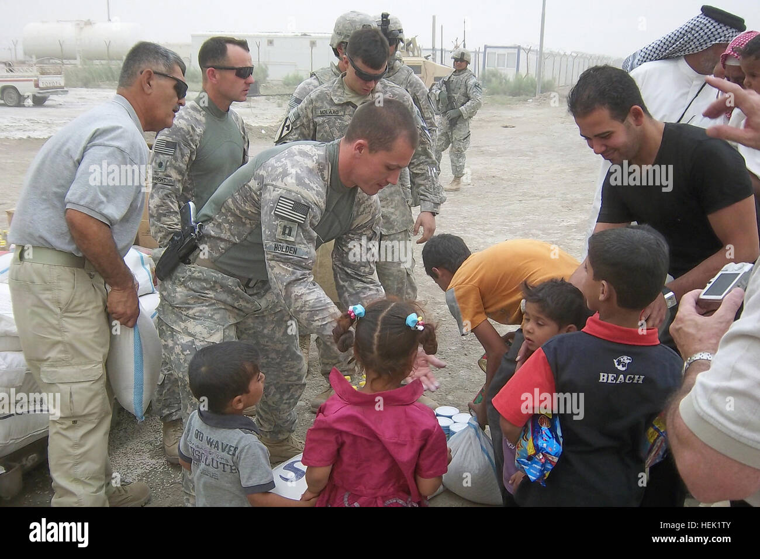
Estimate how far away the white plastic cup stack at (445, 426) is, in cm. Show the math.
Edges: (437, 415), (448, 439)
Real size ≈ 14.3 cm
Size in pixels = √((448 - 437)² + (439 - 415)²) = 26 px
Focal length ≈ 610 px
Depth = focal length · real size / size in pixels = 610 · 14.3 / 26 = 335.5 cm
